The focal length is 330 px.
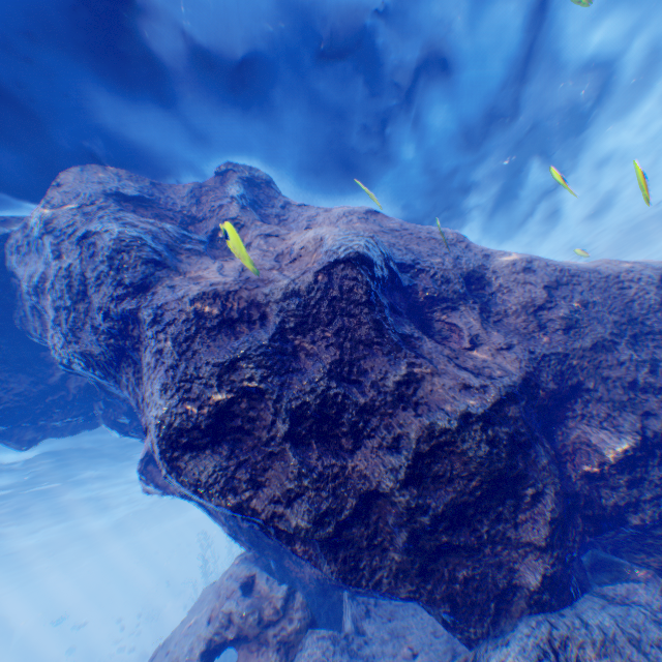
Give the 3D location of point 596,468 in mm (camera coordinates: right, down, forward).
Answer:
(3573, 1845, 4457)

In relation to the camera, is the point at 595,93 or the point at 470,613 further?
the point at 595,93

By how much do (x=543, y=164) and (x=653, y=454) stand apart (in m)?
11.6

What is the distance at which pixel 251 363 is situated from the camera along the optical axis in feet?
13.5

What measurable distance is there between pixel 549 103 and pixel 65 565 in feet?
236

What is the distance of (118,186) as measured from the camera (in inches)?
233

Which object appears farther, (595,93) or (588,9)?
(595,93)

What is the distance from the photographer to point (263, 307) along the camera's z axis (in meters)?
4.46

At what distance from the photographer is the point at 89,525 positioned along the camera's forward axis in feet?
106

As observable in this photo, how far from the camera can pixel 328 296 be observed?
443 cm

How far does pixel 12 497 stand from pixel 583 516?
2604 centimetres

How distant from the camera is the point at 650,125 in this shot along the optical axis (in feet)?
42.2

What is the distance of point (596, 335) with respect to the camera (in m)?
5.10

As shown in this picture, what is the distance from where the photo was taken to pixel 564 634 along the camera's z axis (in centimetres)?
366

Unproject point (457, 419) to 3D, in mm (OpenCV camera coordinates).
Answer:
(1492, 1042, 3898)

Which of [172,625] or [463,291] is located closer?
[463,291]

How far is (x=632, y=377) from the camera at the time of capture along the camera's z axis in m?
4.86

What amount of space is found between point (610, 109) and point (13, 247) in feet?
55.4

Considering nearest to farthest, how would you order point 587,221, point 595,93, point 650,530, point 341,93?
point 650,530
point 341,93
point 595,93
point 587,221

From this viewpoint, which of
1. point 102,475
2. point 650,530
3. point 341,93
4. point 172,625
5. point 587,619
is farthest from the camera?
point 172,625

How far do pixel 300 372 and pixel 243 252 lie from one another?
1.61 meters

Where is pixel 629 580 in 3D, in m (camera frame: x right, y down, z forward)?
(4.23, 3.54, 4.69)

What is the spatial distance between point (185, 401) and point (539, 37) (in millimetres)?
10864
